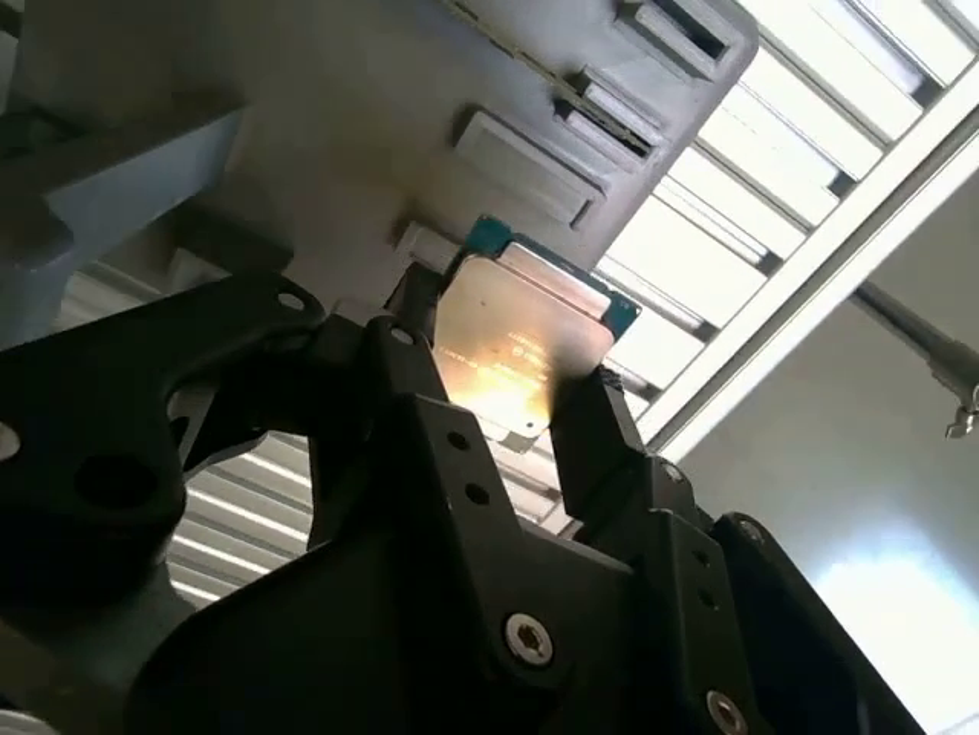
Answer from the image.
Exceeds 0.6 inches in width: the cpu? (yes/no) yes
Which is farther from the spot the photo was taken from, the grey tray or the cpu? the grey tray
